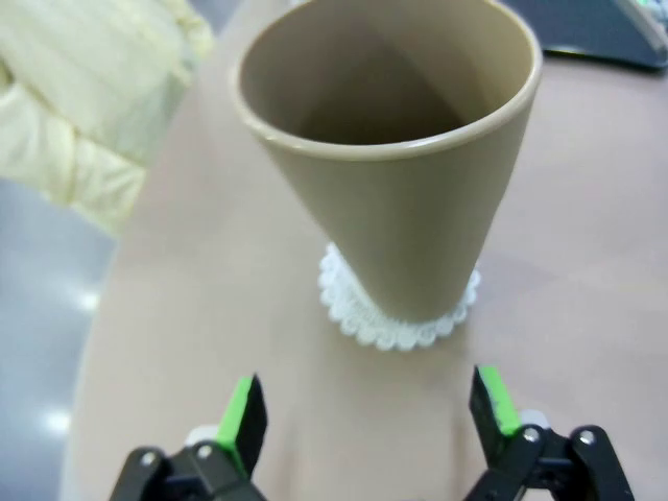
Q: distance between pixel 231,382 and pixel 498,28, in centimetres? Roughly 22.7 centimetres
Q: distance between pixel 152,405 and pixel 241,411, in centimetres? Roughly 16.2 centimetres
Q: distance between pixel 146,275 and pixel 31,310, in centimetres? Roughly 184.2 centimetres
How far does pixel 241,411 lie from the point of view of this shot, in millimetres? Roughly 108 millimetres
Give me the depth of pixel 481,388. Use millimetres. Roughly 120 millimetres
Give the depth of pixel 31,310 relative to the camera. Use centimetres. Roughly 147.4 centimetres
